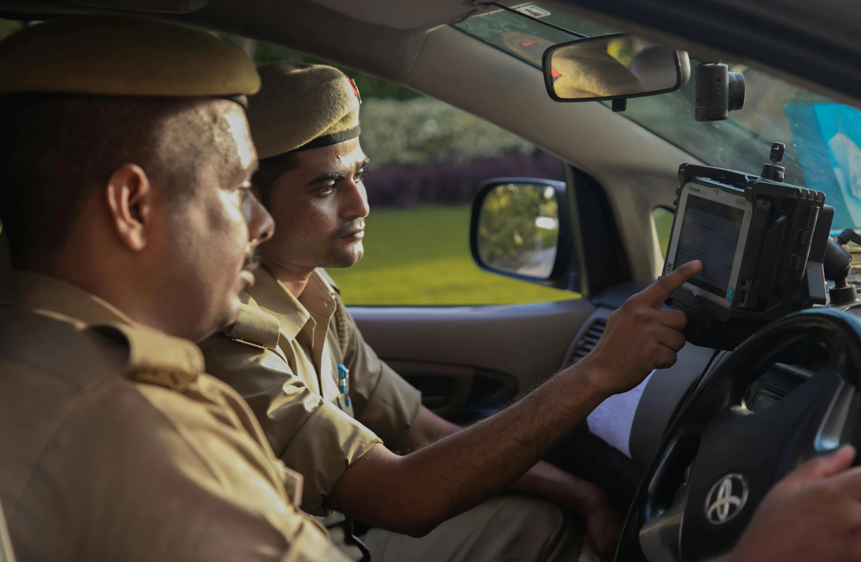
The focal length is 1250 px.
Planning a pinch grasp: is the rugged tablet narrower than the 0.42 meters finger gap?
A. No B. Yes
B
How far into the scene is the rugged tablet, counting from the camera?
A. 1.7 meters B. 1.1 meters C. 0.7 meters D. 0.4 meters
A
